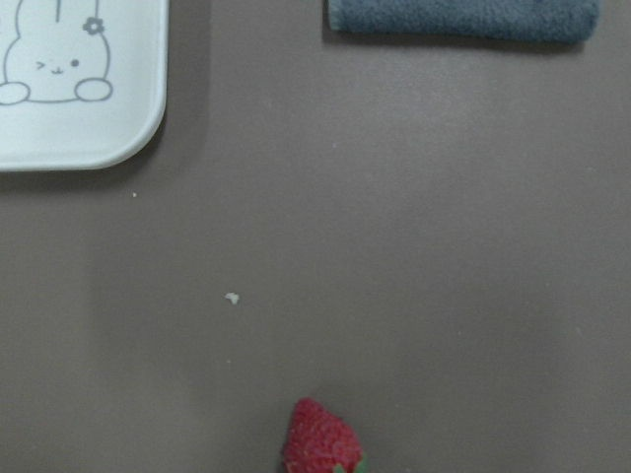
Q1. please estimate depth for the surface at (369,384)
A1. around 0.194 meters

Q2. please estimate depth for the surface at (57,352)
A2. around 0.203 meters

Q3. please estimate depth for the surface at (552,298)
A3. around 0.196 meters

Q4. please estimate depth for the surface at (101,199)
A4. around 0.213 meters

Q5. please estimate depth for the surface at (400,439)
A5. around 0.190 meters

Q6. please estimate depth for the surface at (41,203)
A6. around 0.214 meters

